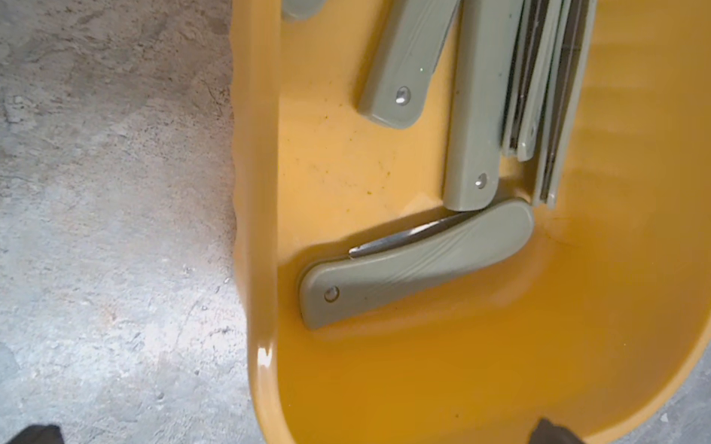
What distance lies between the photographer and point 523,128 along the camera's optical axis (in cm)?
19.5

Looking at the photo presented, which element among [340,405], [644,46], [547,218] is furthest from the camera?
[547,218]

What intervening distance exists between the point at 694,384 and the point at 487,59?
0.24 metres

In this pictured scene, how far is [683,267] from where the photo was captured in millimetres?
186

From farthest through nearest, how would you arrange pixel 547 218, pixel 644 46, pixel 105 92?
1. pixel 547 218
2. pixel 644 46
3. pixel 105 92

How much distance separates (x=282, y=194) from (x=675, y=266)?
13.6 cm

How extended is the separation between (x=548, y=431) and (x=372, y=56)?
0.12 m

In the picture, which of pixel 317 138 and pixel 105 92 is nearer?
pixel 105 92

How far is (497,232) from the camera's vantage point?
209 millimetres

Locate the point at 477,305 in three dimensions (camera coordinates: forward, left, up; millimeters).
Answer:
(210, -46, -30)

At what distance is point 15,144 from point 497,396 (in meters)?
0.16

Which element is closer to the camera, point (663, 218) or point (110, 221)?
point (110, 221)

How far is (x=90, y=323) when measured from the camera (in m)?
0.16

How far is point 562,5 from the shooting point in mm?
190

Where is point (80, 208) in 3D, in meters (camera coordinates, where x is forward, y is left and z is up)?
(0.144, 0.083, 0.004)

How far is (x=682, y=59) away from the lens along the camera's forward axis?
0.585ft

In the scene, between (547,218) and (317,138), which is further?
(547,218)

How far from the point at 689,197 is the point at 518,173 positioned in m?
0.06

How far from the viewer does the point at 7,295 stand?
0.14m

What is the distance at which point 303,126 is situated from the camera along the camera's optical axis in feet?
0.55

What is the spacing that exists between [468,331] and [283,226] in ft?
0.27

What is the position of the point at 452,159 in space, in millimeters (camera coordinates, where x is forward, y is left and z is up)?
(195, -35, 23)

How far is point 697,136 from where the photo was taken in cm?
17.8
